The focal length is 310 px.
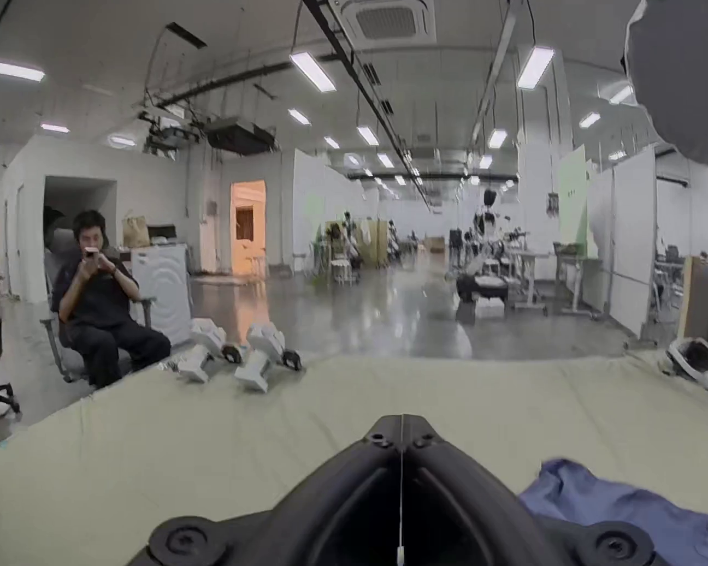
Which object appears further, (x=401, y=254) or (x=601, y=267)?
(x=401, y=254)

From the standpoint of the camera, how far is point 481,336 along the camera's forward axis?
8.882ft

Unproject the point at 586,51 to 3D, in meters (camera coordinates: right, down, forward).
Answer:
(4.280, -4.635, 3.706)

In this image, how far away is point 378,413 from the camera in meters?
0.676

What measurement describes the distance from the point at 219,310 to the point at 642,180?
16.857ft

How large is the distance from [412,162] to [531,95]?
134.99 inches

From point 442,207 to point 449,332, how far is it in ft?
15.994

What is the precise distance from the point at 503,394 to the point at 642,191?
2.723m

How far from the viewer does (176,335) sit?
2375 millimetres

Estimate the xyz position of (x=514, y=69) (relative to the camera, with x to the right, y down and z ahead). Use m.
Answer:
(3.145, -4.509, 4.838)

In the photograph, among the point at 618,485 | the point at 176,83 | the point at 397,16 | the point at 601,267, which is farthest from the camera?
the point at 176,83

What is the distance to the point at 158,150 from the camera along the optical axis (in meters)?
6.120

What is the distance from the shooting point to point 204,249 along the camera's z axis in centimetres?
695.3

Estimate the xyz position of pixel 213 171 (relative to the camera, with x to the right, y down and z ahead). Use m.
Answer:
(-3.583, -2.760, 7.061)

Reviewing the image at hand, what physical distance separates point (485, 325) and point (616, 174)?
7.498 ft

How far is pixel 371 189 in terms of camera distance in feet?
24.381

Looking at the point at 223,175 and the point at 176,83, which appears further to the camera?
the point at 223,175

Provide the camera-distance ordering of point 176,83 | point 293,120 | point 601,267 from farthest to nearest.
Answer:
point 293,120 → point 176,83 → point 601,267

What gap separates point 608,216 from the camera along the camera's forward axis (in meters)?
2.671

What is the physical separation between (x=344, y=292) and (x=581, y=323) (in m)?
3.511

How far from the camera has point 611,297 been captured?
2653 mm

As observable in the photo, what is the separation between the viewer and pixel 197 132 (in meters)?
6.336
